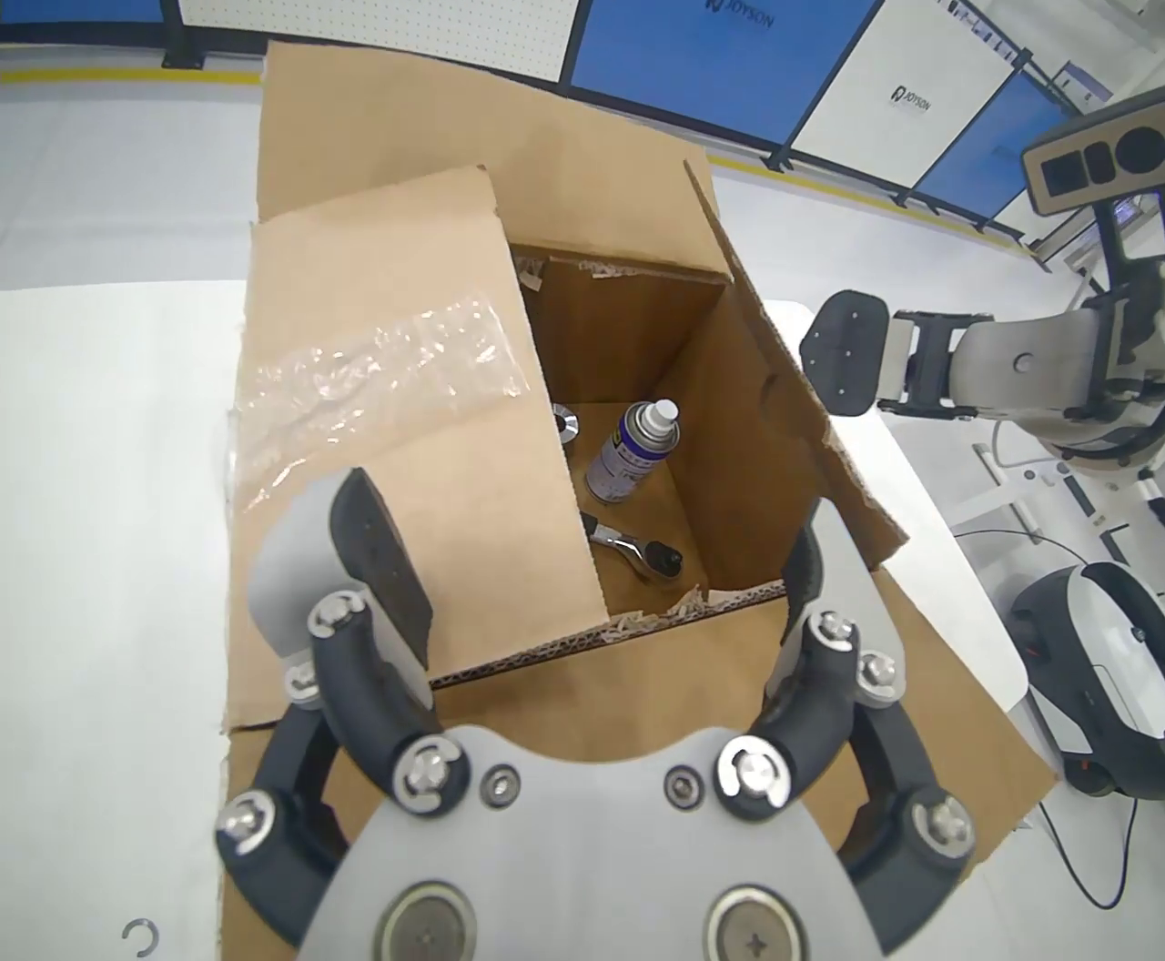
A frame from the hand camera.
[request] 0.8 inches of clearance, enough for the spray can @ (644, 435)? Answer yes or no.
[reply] No.
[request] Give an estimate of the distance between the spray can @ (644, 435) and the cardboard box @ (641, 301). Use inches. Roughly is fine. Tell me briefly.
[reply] About 4 inches.
